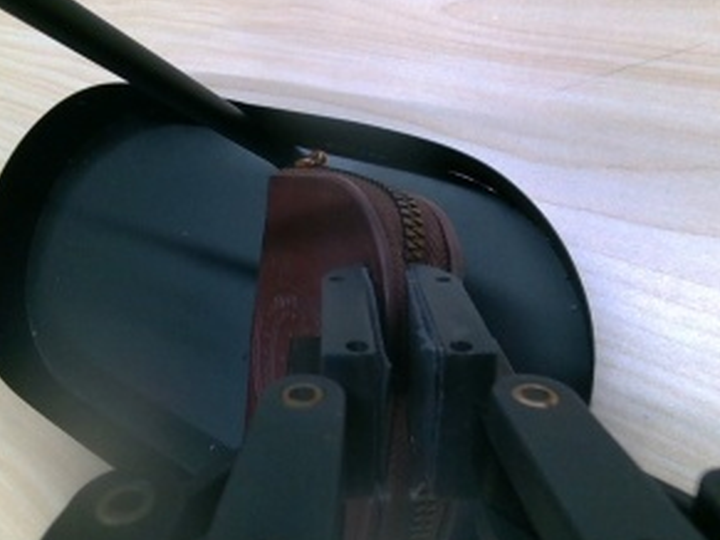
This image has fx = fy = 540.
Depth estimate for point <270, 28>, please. 25.4 centimeters
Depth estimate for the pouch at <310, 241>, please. 13.0 centimeters
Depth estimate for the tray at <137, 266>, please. 25.7 centimeters
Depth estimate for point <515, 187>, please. 17.6 centimeters
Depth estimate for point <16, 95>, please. 33.5 centimeters
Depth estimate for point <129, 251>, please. 26.1 centimeters
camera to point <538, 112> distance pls 19.4 centimeters
